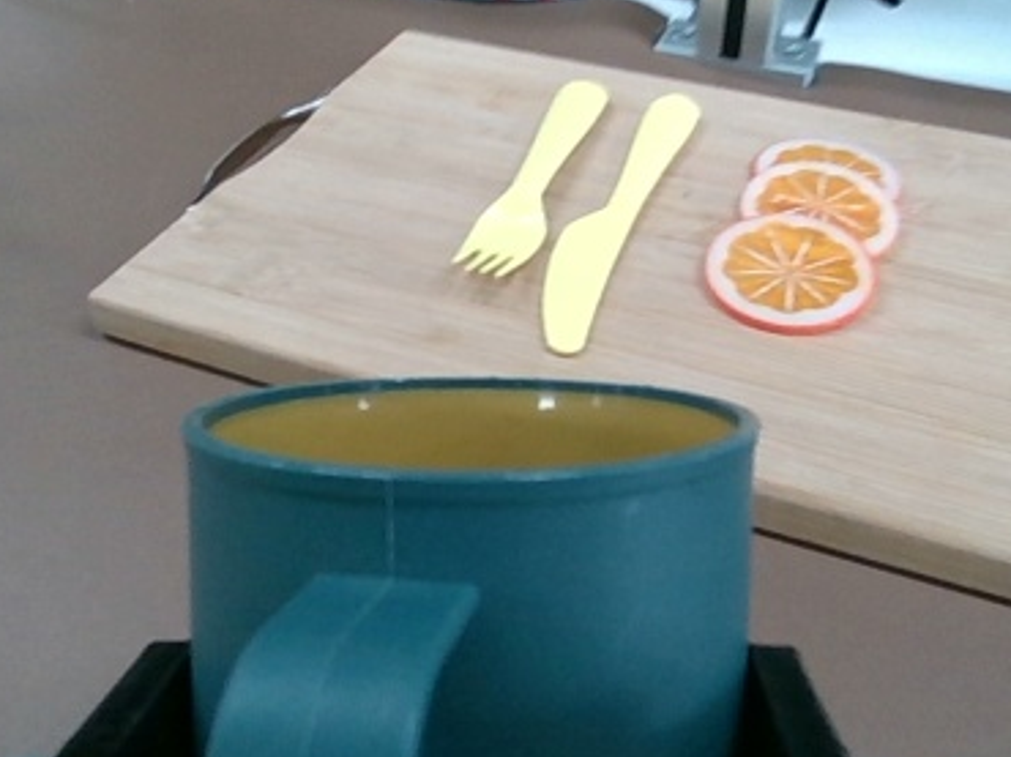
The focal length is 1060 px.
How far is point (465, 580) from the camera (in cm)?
10.6
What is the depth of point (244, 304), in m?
0.354
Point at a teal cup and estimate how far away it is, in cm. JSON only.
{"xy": [471, 588], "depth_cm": 10.6}
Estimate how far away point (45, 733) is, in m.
0.248
